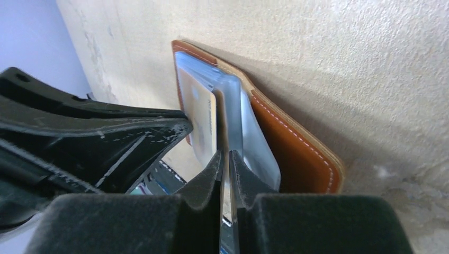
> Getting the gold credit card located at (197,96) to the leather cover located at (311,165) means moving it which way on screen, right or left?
Right.
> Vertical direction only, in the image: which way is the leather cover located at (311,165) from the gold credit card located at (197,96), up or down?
Down.
